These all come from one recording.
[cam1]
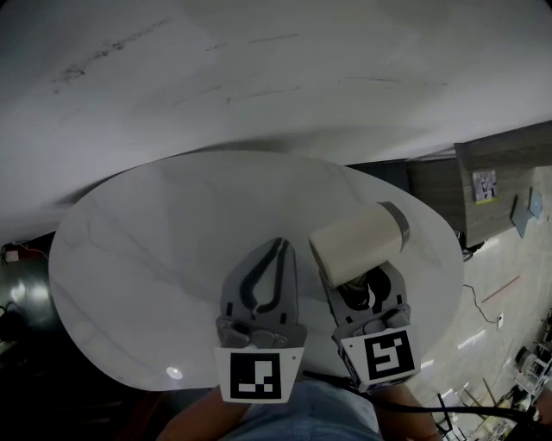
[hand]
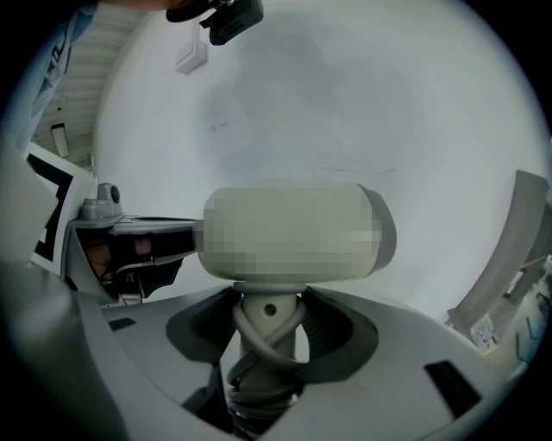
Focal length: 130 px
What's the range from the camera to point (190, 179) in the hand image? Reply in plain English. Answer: 13.6 inches, roughly.
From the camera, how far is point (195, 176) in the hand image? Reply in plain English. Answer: 13.1 inches or so.
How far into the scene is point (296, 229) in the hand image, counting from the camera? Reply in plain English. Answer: Looks like 2.4 inches.
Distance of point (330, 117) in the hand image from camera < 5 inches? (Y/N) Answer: N
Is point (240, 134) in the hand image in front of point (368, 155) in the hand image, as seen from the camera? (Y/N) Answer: N
